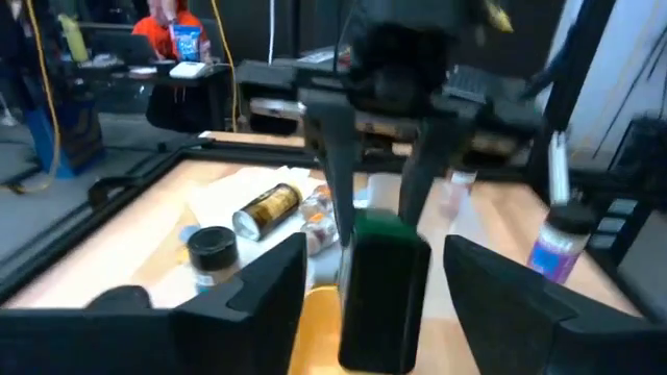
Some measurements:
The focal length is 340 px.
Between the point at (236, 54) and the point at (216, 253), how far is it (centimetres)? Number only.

245.5

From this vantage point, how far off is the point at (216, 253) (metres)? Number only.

0.304

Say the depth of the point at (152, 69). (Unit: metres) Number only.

2.069

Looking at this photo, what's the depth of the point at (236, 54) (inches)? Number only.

95.9

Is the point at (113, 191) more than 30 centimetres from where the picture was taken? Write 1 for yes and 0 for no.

1

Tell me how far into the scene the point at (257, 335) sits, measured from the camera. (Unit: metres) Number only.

0.063

